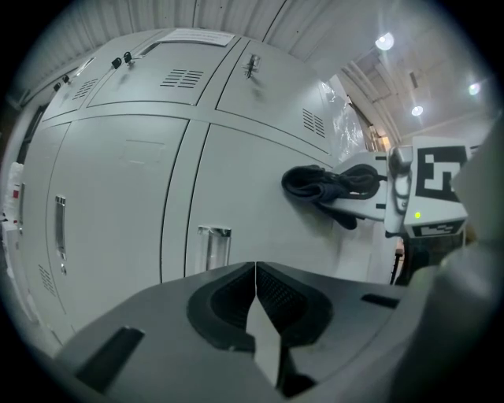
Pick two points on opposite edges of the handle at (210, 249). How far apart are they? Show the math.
Physical size ≈ 4.1 cm
Edges: (197, 249), (229, 250)
Size in the image = √((229 - 197)² + (250 - 249)²) = 32 px
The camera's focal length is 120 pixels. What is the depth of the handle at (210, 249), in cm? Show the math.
Depth = focal length · physical size / size in the image = 120 · 4.1 / 32 = 15.4 cm
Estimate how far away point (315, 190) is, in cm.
14.4
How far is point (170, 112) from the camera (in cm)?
13.2
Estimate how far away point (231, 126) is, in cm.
16.4
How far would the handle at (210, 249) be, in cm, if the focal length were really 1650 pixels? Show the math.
Depth = focal length · physical size / size in the image = 1650 · 4.1 / 32 = 211.4 cm
